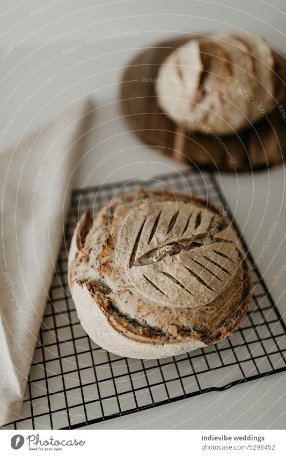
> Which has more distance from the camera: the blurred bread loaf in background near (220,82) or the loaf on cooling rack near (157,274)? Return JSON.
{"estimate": "blurred bread loaf in background"}
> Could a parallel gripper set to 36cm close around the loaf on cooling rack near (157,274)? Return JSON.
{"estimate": true}
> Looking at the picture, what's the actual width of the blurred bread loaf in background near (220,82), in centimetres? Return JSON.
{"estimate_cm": 20.0}
